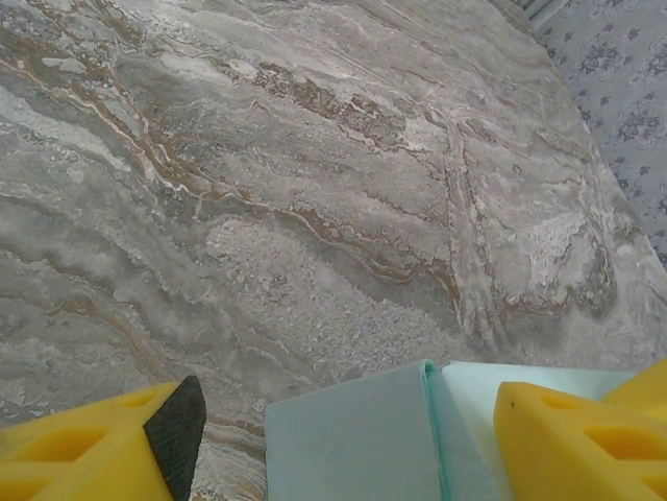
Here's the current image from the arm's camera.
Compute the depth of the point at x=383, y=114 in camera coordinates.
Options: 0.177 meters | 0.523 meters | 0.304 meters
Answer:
0.304 meters
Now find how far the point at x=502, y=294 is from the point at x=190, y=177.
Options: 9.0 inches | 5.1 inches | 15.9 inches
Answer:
9.0 inches
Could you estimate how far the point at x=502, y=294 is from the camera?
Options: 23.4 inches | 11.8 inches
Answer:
11.8 inches
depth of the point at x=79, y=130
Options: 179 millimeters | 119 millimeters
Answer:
179 millimeters
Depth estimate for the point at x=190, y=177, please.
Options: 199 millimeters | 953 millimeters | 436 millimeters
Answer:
199 millimeters
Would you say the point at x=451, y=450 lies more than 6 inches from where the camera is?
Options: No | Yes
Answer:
No
